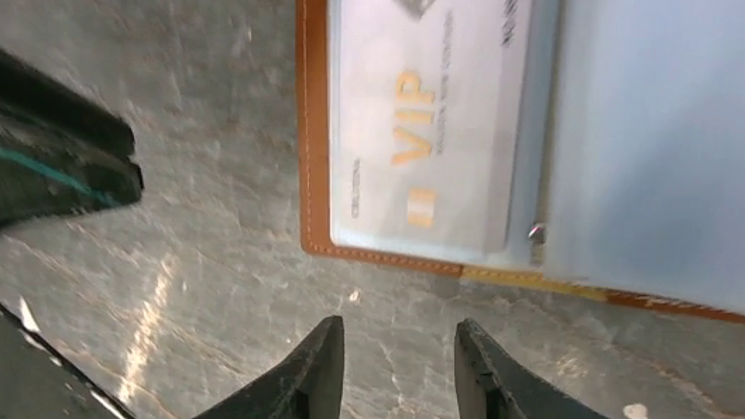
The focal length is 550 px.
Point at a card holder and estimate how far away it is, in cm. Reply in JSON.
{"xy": [607, 158], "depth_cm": 14.2}
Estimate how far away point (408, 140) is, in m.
0.16
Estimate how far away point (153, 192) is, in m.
0.22
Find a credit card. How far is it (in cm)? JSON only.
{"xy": [431, 3], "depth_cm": 14.9}
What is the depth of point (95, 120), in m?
0.15
